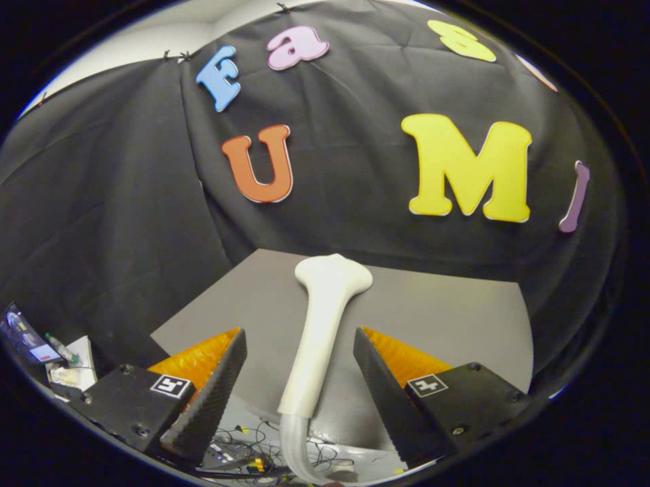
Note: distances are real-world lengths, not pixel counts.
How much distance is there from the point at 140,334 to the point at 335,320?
33.73 inches

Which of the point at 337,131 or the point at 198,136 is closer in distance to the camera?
the point at 337,131

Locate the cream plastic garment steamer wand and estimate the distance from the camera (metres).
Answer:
(317, 338), 0.194 metres

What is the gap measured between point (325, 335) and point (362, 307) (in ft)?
0.329

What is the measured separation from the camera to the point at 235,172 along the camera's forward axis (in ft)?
2.311

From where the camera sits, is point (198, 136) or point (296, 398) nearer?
point (296, 398)

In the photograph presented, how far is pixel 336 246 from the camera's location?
72.4 cm

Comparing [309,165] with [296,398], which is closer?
[296,398]

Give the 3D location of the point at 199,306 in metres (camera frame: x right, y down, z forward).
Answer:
(-0.193, 0.113, 0.285)

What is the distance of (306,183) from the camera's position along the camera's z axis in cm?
64.8

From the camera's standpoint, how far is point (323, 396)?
160 mm

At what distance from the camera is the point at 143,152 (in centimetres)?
49.4

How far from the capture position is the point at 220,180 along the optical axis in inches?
28.24

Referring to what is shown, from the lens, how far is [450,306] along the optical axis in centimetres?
26.2

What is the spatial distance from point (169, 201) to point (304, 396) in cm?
81.8

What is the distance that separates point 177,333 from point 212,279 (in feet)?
2.326

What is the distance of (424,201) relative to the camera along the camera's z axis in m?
0.541

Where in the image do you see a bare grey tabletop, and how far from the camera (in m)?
[441,318], 0.246 m

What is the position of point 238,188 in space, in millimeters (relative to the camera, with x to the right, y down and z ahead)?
(-315, -237, 740)
